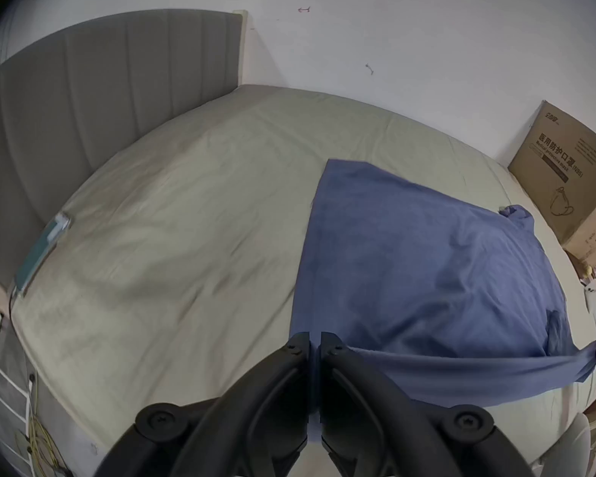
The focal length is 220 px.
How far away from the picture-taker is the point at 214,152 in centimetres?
38.4

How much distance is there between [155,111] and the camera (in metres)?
0.452

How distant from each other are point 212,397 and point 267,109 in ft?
2.243

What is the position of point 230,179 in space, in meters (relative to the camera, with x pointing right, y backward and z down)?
(-0.109, -0.329, -0.094)

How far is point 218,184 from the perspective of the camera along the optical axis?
0.319 meters

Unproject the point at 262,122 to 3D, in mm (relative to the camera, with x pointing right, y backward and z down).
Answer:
(-96, -499, -296)

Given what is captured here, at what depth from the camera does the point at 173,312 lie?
0.611 feet

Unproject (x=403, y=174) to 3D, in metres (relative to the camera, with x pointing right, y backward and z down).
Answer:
(0.221, -0.408, -0.136)

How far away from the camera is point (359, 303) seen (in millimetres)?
212

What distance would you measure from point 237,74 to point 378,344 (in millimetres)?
1095

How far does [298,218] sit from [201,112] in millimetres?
528

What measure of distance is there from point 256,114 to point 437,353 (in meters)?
0.656

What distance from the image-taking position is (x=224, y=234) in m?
0.257

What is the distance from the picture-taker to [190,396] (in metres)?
0.138

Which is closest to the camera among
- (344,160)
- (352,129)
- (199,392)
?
(199,392)

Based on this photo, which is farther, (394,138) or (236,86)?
(236,86)

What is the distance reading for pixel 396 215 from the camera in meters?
0.313

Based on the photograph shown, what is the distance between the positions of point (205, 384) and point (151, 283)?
124 millimetres

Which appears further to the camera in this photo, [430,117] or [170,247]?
[430,117]

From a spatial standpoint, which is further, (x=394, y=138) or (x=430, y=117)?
(x=430, y=117)

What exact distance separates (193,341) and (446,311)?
0.904 feet

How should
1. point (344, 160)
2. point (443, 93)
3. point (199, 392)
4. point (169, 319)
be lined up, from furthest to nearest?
point (443, 93), point (344, 160), point (169, 319), point (199, 392)

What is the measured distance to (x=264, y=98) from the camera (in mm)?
667
